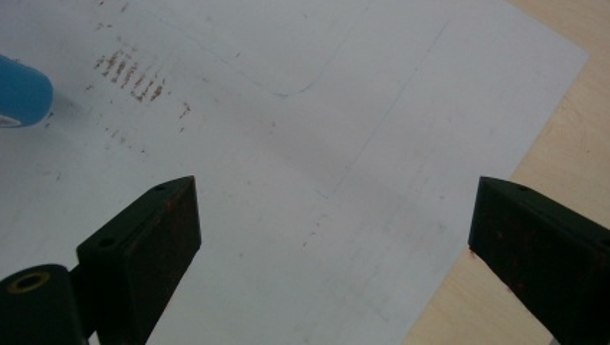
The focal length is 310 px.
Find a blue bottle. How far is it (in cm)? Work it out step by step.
Location: (26, 88)
Opposite edges: (26, 66), (26, 125)
Size in pixels = 125 − 66 = 59 px
Actual size ≈ 4.8 cm
Distance = focal length × actual size / size in pixels = 310 × 4.8 / 59 = 25.2 cm
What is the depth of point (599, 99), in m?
0.27
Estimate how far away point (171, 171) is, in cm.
27.3
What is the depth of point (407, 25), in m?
0.28
